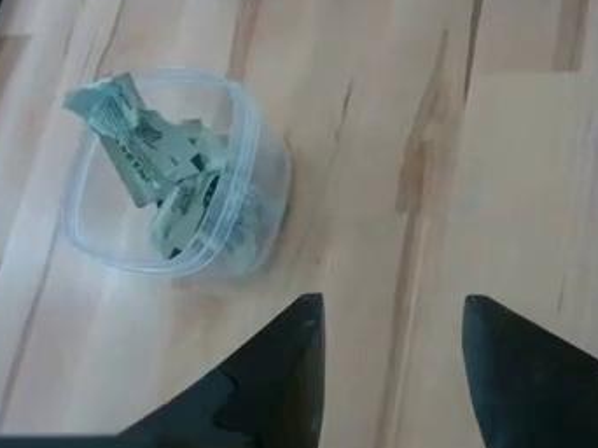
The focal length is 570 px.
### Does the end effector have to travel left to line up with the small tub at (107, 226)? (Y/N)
Y

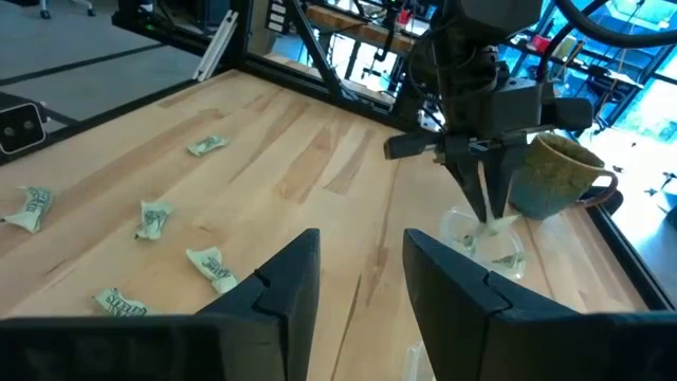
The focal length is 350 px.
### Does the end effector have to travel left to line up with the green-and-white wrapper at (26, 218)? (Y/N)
Y

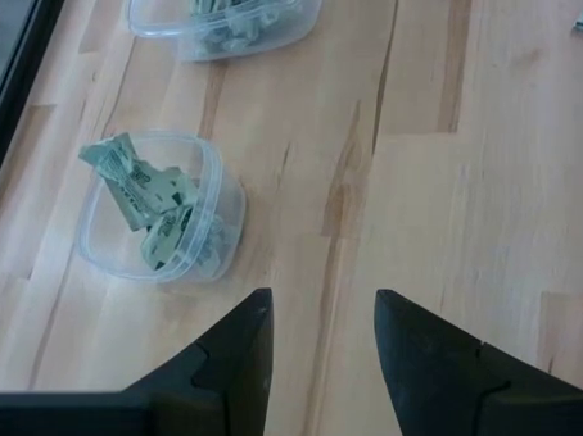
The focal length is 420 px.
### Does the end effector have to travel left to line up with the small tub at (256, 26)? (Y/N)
Y

